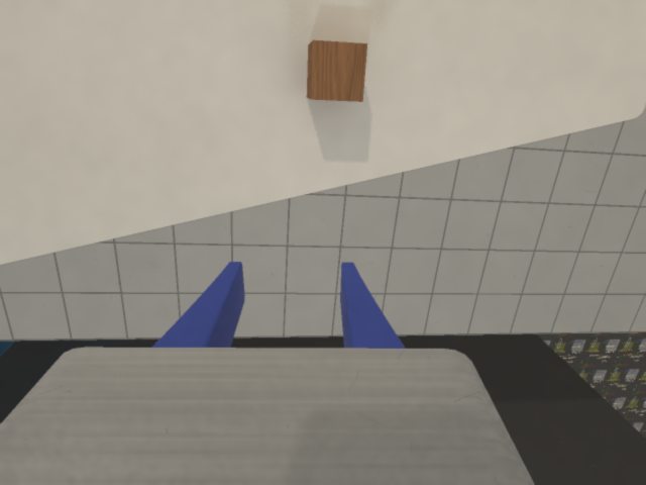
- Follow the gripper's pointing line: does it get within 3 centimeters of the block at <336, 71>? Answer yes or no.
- No
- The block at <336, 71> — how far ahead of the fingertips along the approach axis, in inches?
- 4.8 inches
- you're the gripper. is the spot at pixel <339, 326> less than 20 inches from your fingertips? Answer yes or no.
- Yes
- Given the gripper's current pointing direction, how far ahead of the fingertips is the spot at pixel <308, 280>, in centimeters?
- 14.7 centimeters
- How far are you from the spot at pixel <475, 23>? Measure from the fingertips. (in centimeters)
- 22.7 centimeters
